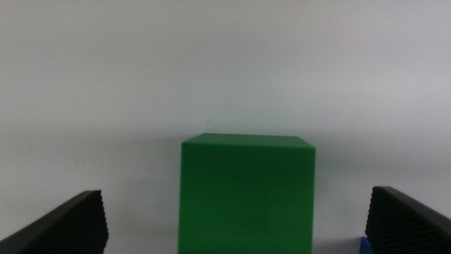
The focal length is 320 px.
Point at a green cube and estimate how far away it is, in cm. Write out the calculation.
Location: (248, 182)
Opposite edges: (180, 193), (313, 197)
Size in pixels = sqrt((313 - 180)^2 + (197 - 193)^2) = 133 px
True size ≈ 5.1 cm
Depth = focal length * true size / size in pixels = 320 * 5.1 / 133 = 12.3 cm
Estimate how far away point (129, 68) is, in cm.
17.8
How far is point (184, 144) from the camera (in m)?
0.12
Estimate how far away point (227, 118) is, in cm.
17.2
